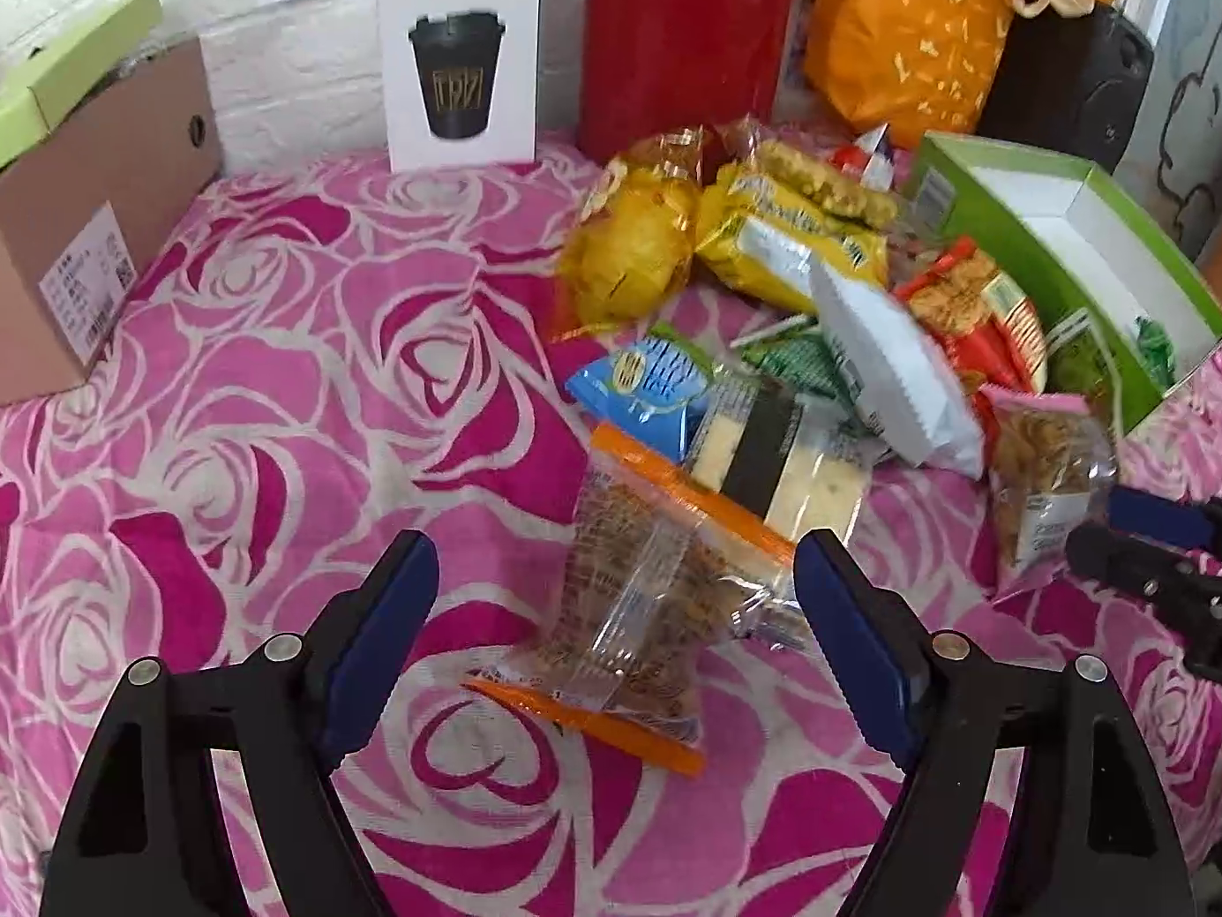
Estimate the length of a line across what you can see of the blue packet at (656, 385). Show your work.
Actual size ~ 3.9 cm
Edges: (606, 355), (703, 413)
Size in pixels = sqrt((703 - 606)**2 + (413 - 355)**2) = 113 px
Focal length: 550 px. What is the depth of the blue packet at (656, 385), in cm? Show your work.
Depth = focal length * actual size / size in pixels = 550 * 3.9 / 113 = 19.0 cm
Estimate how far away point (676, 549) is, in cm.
13.5
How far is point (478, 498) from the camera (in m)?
0.17
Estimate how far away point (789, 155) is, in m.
0.25
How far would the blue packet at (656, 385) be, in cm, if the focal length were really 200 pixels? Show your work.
Depth = focal length * actual size / size in pixels = 200 * 3.9 / 113 = 6.9 cm
